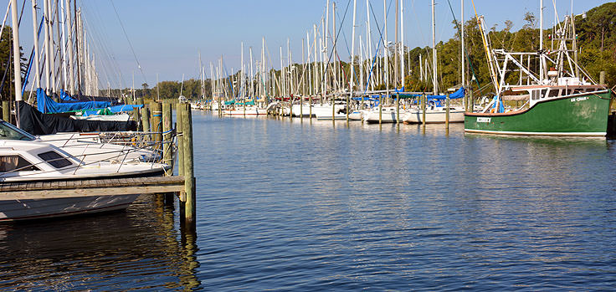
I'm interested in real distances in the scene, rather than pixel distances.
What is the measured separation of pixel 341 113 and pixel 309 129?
1524 centimetres

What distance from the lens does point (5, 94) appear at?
5997 cm

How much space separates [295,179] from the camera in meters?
26.3

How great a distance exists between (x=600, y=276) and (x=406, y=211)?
704cm

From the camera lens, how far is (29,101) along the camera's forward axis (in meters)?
35.4

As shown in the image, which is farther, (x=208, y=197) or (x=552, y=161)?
(x=552, y=161)

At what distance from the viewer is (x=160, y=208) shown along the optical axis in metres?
20.1

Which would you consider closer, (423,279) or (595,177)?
(423,279)

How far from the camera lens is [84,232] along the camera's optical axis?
16719 mm

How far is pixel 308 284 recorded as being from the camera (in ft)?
40.8

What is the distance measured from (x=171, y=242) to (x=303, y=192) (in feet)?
24.9

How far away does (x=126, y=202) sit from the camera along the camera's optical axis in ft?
60.2

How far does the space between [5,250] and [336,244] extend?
25.6 ft

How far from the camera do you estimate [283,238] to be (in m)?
15.9

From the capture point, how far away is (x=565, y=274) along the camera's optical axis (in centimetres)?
1271

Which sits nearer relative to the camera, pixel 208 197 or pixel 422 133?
pixel 208 197

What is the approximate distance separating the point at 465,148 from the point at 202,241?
25.9 meters

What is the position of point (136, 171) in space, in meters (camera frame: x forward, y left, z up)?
(17.36, 4.61, -0.70)

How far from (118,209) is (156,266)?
5.45 metres

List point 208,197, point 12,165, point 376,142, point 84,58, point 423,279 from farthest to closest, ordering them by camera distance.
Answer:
point 84,58
point 376,142
point 208,197
point 12,165
point 423,279

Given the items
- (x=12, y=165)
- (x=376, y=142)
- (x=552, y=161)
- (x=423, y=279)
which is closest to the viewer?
(x=423, y=279)

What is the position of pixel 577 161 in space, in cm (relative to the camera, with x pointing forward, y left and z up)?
(3042, -1269, -71)

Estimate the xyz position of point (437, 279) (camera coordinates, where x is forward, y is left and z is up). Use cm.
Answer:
(1252, -250, -258)
